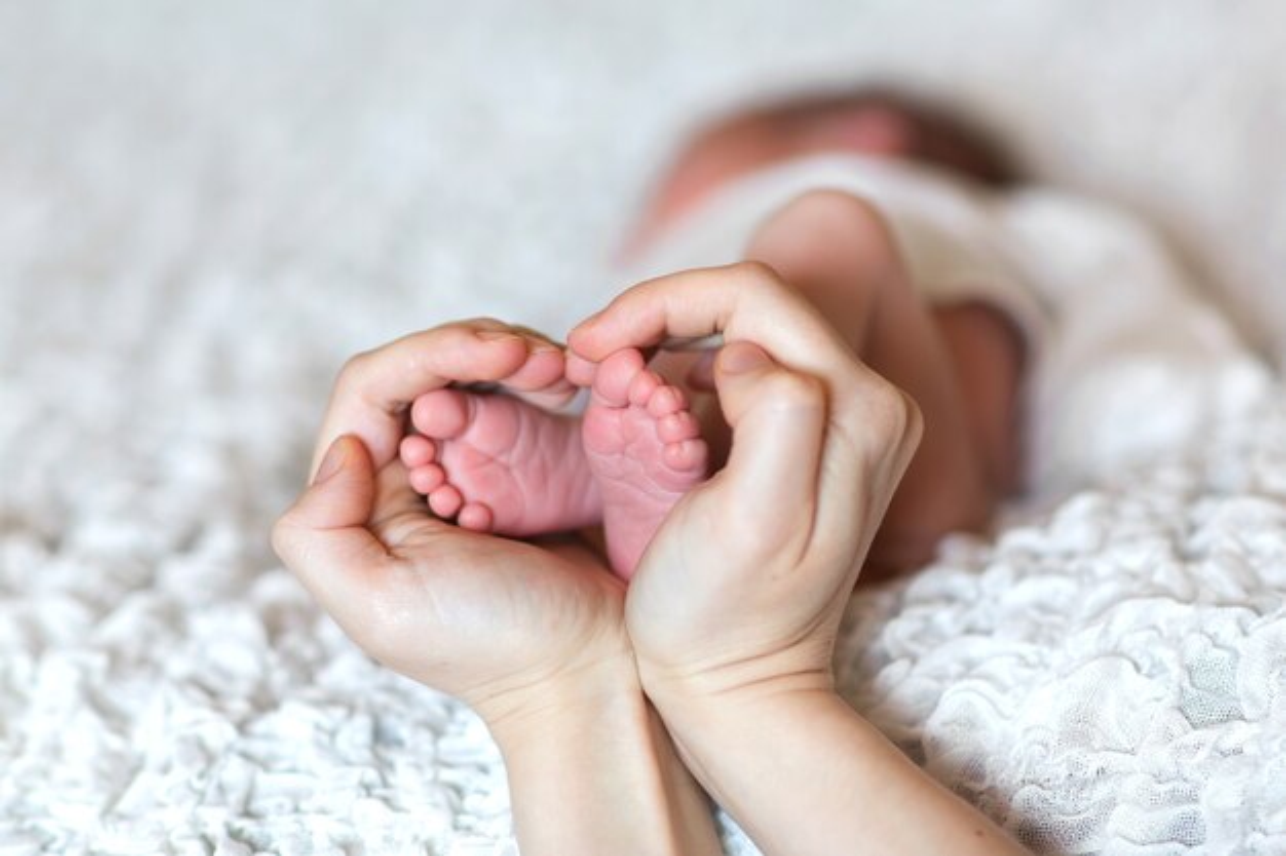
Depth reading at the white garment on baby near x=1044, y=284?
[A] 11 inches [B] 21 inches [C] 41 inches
[C]
